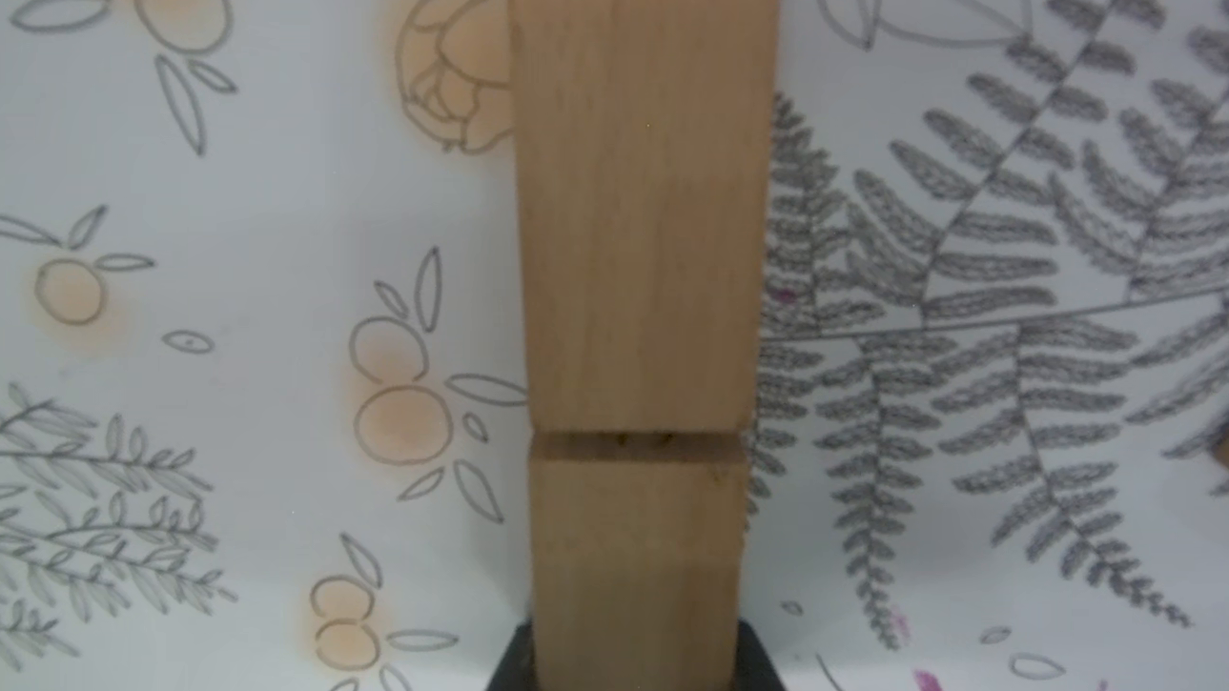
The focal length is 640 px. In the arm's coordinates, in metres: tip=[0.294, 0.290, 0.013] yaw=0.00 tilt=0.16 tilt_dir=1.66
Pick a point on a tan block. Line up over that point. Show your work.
Tan block: at (636, 538)
Going straight down, the gripper lands at: (628, 658)
Gap right in the picture ≈ 0.001 m
Gap up in the picture ≈ 0.029 m
Picture right, in the arm's axes = (cos(yaw), sin(yaw)) = (cos(0.00), sin(0.00)) = (1.000, 0.000)
Picture up, in the arm's axes = (-sin(yaw), cos(yaw)) = (0.000, 1.000)
Move = gap right × picture right + gap up × picture up = 0.001 × (1.000, 0.000) + 0.029 × (0.000, 1.000) = (0.001, 0.029) m
Goal = tip + move = (0.294, 0.290) + (0.001, 0.029) = (0.295, 0.319) m
Distance to move = √(0.001² + 0.029²) = 0.029 m
Lined up to begin with (within 0.02 m)? 0.029 ≥ 0.02, so no
